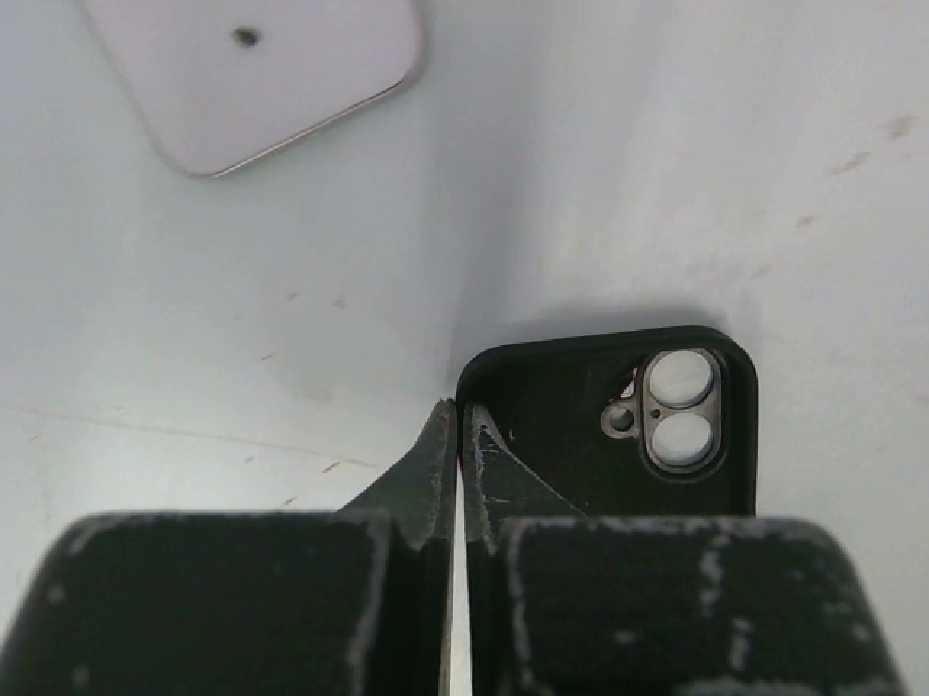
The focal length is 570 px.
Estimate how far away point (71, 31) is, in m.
0.14
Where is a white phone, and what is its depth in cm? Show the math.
Location: (230, 79)
Edge pixels: (128, 88), (398, 88)
Size in pixels = 398 - 128 = 270 px
Actual size ≈ 6.6 cm
Depth = focal length * actual size / size in pixels = 570 * 6.6 / 270 = 13.9 cm
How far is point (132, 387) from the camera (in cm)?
16.7
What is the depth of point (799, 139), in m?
0.13
